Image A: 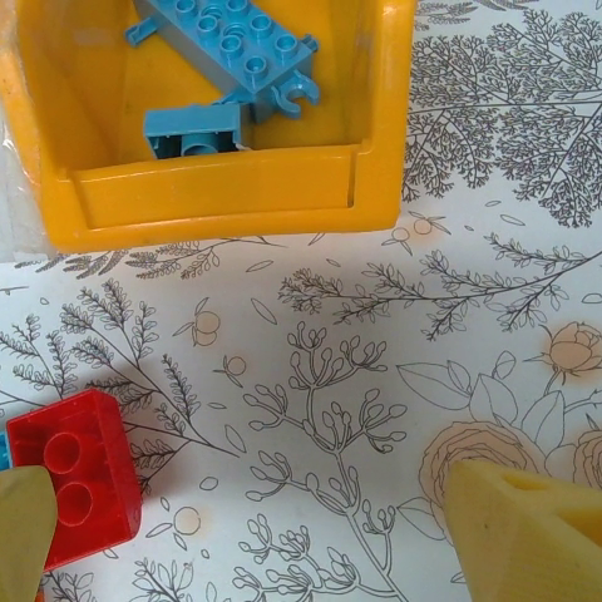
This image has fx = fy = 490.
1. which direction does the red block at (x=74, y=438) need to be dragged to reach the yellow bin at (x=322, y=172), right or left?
right
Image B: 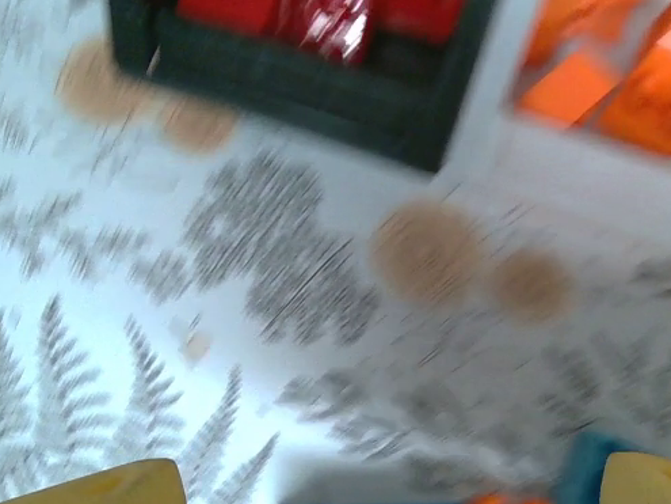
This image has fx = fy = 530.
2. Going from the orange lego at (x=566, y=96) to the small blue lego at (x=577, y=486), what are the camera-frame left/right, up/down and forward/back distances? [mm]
0 right, then 132 down, then 11 back
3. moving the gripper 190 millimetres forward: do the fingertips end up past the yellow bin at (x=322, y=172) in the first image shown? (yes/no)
yes
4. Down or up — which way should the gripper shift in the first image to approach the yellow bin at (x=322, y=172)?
up
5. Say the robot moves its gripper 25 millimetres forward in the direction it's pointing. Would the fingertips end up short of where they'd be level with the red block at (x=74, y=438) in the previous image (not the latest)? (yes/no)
yes
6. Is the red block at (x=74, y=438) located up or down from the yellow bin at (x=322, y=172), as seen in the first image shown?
down
